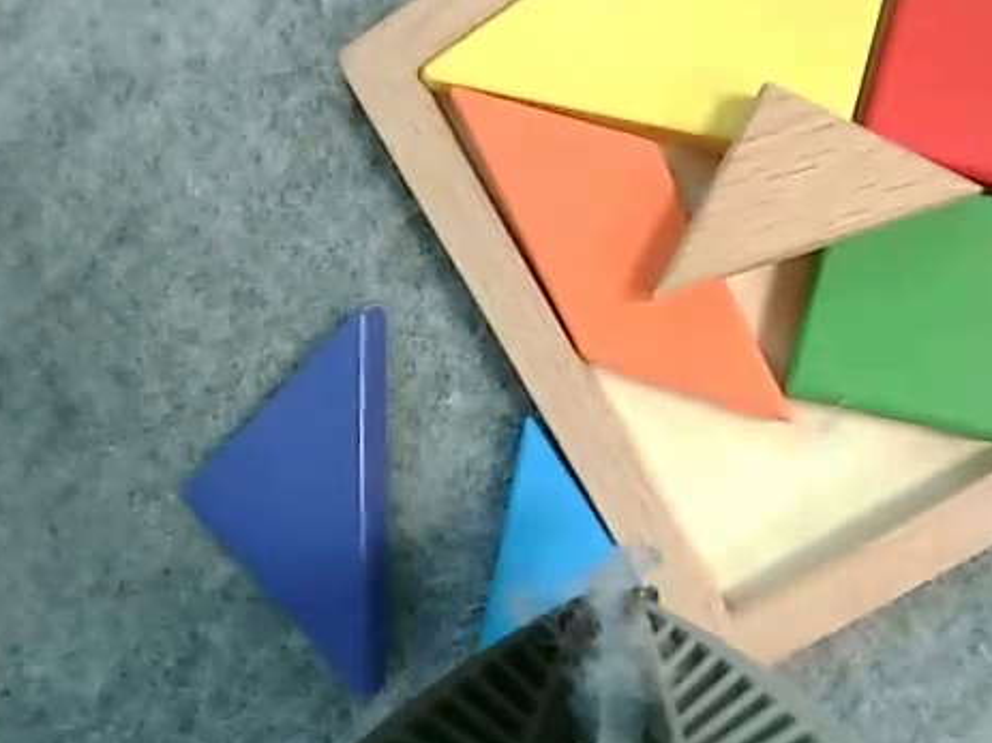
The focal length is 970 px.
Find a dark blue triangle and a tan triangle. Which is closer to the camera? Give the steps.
Dark blue triangle: at (288, 493), depth ≈ 16.3 cm
Tan triangle: at (806, 178), depth ≈ 14.0 cm
Comparison: 14.0 < 16.3
Closer to the camera: tan triangle
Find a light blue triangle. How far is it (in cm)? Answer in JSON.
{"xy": [553, 542], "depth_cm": 15.7}
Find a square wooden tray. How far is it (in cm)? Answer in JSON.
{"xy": [778, 553], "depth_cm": 15.8}
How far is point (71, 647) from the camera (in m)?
0.180
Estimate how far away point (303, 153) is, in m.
0.169
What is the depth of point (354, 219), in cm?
16.8
